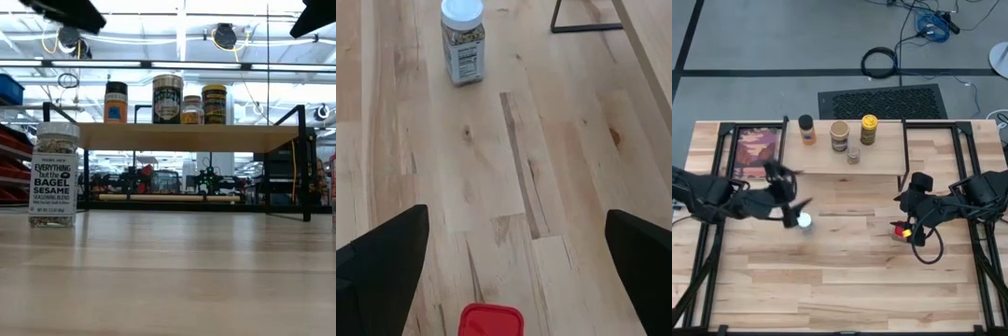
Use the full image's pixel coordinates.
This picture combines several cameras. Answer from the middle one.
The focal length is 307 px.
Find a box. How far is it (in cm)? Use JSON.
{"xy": [491, 320], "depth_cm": 22.6}
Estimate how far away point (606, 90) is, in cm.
42.0
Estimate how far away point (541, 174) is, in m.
0.366
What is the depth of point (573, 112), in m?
0.403
